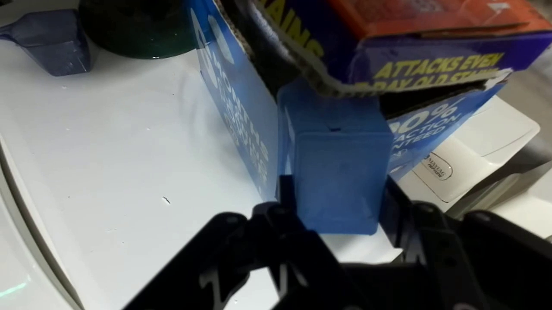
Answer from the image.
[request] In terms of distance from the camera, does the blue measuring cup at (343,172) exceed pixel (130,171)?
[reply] No.
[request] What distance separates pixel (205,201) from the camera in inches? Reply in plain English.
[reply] Estimated at 16.0 inches.
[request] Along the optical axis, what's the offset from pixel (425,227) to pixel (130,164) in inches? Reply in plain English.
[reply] 12.3 inches, approximately.
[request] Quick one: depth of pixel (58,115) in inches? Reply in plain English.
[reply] About 17.4 inches from the camera.
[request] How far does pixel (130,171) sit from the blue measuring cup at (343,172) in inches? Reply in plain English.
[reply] Estimated: 13.9 inches.
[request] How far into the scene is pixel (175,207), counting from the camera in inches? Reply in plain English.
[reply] 15.8 inches from the camera.
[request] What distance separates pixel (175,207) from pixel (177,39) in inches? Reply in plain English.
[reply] Around 10.8 inches.
